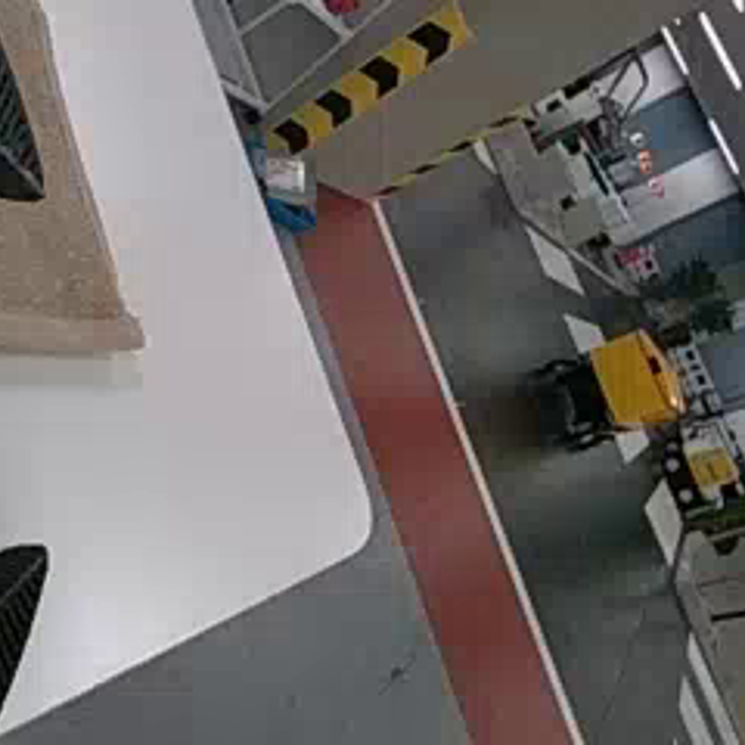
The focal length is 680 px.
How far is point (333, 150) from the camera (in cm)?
254.9
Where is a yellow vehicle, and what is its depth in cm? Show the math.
Location: (606, 392)
Endpoints: (595, 352), (621, 428)
Size in the image = √((621 − 595)² + (428 − 352)²) = 80 px
True size ≈ 51.9 cm
Depth = focal length × true size / size in the image = 680 × 51.9 / 80 = 441.1 cm
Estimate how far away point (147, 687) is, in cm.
119.4
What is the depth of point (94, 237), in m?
0.34
